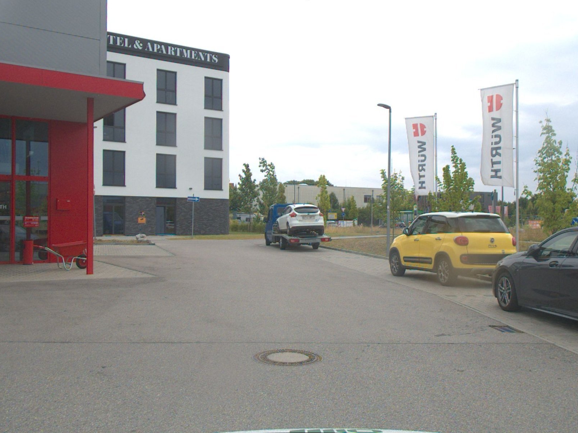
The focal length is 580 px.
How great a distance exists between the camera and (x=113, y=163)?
1740 inches

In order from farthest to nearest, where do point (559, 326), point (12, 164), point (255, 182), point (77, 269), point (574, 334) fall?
point (255, 182)
point (12, 164)
point (77, 269)
point (559, 326)
point (574, 334)

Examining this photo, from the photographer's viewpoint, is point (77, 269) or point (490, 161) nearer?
point (77, 269)

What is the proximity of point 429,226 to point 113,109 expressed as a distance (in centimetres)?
866

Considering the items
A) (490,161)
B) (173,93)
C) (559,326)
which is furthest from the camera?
(173,93)

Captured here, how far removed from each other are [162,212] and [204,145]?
6290 millimetres

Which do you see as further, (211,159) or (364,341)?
(211,159)

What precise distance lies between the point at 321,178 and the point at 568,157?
44341 millimetres

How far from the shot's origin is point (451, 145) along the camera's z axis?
25.7 m

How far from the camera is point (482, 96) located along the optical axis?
23.8 meters

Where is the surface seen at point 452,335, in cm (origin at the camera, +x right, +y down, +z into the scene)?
(209, 145, 743)

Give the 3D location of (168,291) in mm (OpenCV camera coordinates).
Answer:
(-2289, 1362, 11143)

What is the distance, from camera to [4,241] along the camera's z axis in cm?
1949

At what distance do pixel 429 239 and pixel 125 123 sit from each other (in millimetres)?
35120

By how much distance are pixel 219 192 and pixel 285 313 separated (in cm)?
4054

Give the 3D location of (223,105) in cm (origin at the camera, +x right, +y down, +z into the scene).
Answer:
(-553, -890, 4924)

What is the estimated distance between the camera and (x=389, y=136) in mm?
24074

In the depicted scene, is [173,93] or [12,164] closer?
[12,164]

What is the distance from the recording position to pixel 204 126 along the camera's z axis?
48248 millimetres

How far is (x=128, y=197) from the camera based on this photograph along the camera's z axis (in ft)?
147

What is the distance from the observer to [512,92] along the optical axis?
75.1ft

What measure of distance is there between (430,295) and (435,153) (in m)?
19.3

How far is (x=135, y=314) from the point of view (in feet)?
28.5
